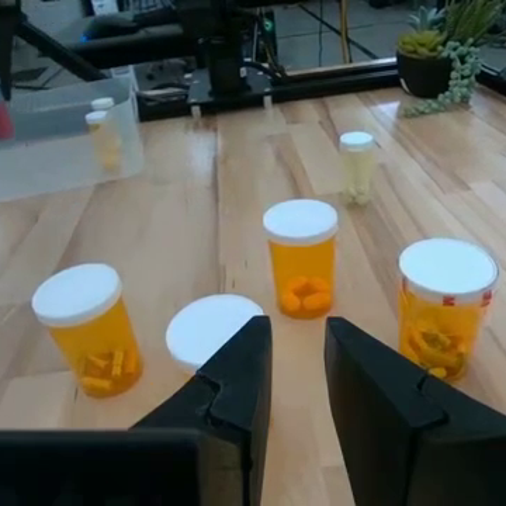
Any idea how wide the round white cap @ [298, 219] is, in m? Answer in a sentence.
I'd say 0.044 metres.

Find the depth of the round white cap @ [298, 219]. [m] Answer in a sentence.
The depth is 0.272 metres.

